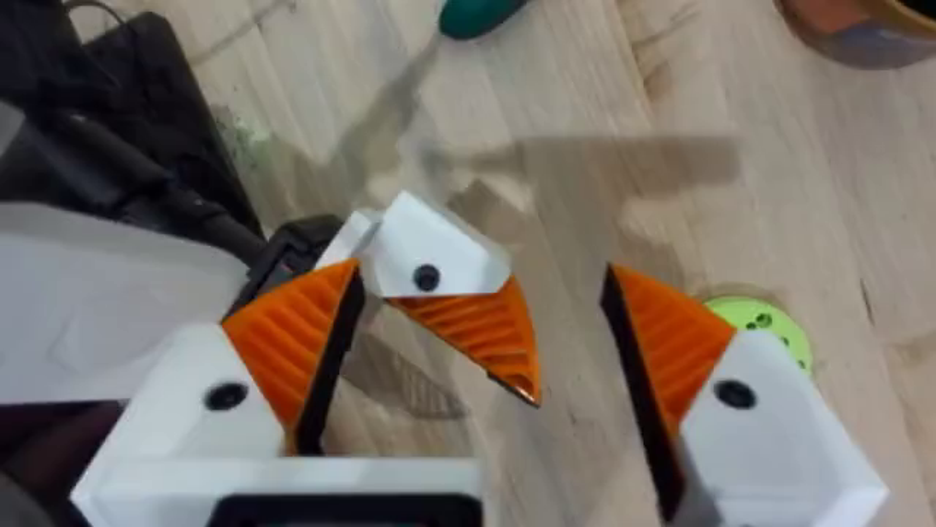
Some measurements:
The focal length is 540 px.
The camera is 0.378 meters above the table.
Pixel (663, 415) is 0.289 meters above the table.
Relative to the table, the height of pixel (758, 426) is 0.292 meters.
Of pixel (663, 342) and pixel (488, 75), pixel (488, 75) is lower.
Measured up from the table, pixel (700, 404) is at 0.288 meters.
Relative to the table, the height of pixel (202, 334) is 0.283 meters.
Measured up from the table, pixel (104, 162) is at 0.191 meters.
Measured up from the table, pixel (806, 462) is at 0.299 meters.
